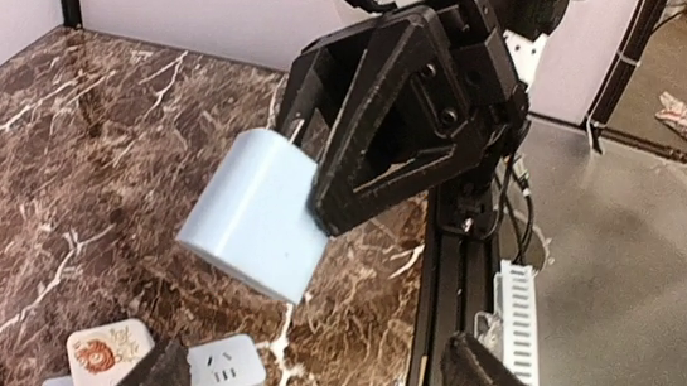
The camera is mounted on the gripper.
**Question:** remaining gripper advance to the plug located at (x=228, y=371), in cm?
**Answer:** Roughly 12.4 centimeters ahead of the tips.

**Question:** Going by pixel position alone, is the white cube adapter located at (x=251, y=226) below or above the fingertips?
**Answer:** The white cube adapter located at (x=251, y=226) appears above the fingertips in the picture.

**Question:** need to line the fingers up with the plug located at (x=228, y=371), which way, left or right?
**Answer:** Hmm, left.

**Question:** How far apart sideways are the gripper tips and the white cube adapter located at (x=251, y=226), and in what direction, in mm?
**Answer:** Maybe 20 millimeters to the left.

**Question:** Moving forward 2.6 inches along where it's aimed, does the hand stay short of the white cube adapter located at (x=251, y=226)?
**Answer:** No

